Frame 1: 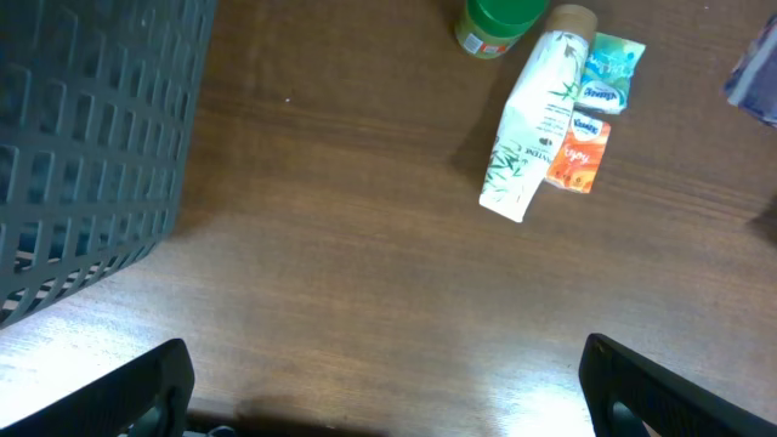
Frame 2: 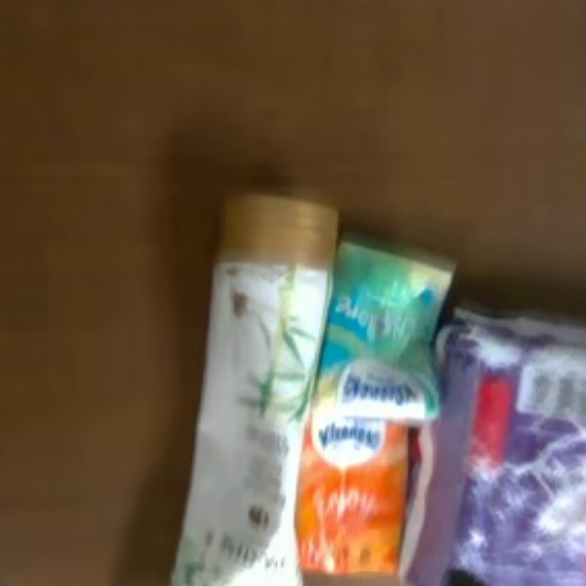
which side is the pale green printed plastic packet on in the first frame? right
